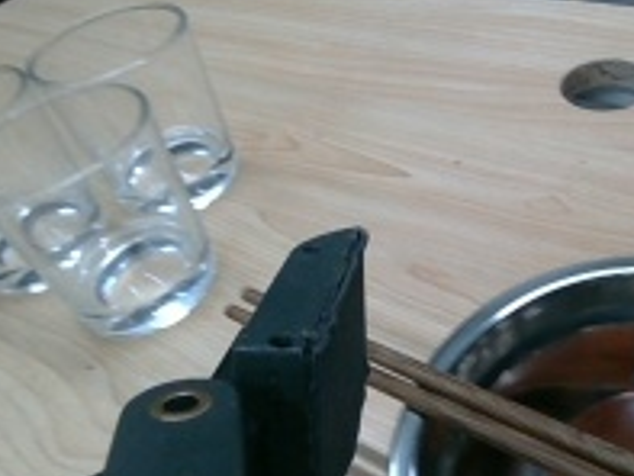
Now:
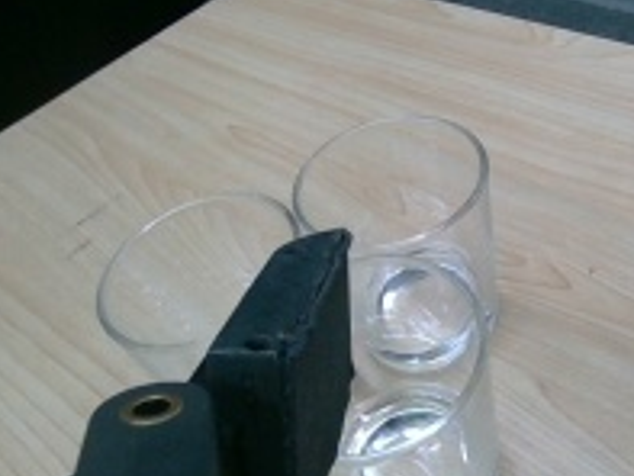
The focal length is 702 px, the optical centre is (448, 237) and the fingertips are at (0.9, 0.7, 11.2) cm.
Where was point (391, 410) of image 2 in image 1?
[131, 238]
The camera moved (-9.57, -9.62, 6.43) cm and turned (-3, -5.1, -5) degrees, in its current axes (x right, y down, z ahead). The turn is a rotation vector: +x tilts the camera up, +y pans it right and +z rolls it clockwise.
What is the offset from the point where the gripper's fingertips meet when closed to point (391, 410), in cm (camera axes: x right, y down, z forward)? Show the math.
In image 1: (131, 238)
Lens distortion: small
With the camera's turn undone = (131, 238) rotated by (3, 5.1, 5) degrees = (205, 178)
Shift in y = 178 − 410 = -232 px
Pixels from centre = 178 − 237 = -59 px
Depth = (focal length × move down − pixels from centre × move ahead) / shift = (702 × (-9.62) − (-59) × 6.43) / (-232) = (-6753.24 − (-379.37)) / (-232) = -6373.87 / (-232) = 27.5 cm
Right of the camera = (x − centre x) × depth / focal length = (391 − 448) × 27.5 / 702 = -2.2 cm
Down from the camera = (y − centre y) × depth / focal length = (410 − 237) × 27.5 / 702 = 6.8 cm
From the fingertips = (right, down, depth) − fingertips = (-2.2, 6.8, 27.5) − (0.9, 0.7, 11.2) = (-3.1, 6.1, 16.3) cm
Between the fingers? no
